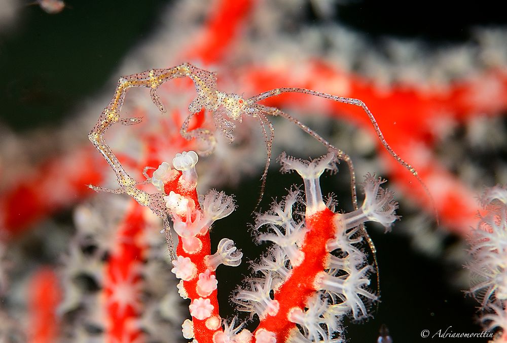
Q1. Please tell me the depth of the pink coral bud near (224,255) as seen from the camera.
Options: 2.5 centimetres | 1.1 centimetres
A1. 2.5 centimetres

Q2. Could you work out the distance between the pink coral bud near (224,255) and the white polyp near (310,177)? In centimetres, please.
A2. 0.5 centimetres

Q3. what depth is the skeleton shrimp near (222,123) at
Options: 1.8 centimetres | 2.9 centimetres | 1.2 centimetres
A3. 2.9 centimetres

